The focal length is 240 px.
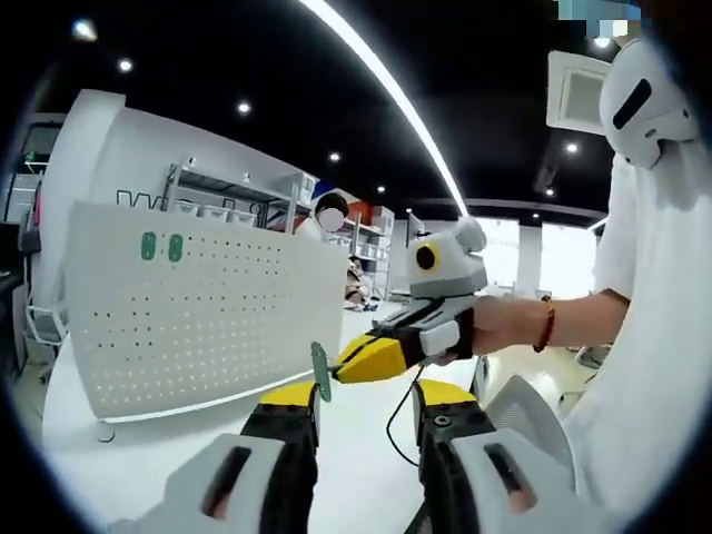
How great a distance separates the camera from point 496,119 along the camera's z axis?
208.1 centimetres

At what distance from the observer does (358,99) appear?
222.8cm

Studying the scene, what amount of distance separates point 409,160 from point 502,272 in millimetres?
3586

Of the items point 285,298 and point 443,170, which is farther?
point 443,170

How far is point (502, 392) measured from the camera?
12.49 inches

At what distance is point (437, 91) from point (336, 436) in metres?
2.88

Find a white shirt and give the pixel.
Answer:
(656, 367)

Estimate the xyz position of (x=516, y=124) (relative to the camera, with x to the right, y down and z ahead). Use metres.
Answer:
(1.937, -1.858, 2.022)

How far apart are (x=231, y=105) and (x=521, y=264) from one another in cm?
641.5

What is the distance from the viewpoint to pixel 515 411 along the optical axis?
25.9 centimetres

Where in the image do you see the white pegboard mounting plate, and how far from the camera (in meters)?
[200, 317], 0.349 meters

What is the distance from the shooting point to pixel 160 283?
0.923 ft

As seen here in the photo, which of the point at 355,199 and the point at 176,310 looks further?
the point at 355,199

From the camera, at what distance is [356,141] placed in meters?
3.23

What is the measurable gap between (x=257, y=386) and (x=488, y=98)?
3.02 metres

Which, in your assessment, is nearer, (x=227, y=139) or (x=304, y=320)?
(x=304, y=320)

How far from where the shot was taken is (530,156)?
2.59m

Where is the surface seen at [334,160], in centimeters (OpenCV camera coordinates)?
(-49.2, -198.2, 382.6)

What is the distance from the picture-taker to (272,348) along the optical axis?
50.1 centimetres
